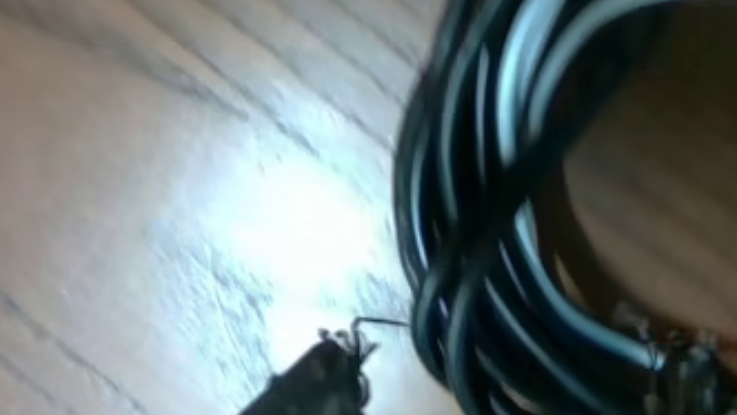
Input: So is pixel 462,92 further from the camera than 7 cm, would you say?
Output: yes
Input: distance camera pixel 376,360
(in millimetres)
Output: 163 mm
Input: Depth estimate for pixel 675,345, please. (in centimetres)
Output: 14.2 cm
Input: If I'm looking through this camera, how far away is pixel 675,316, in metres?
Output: 0.144 m
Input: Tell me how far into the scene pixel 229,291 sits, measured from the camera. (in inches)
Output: 6.5 in
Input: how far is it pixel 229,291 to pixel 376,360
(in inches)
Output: 1.4 in
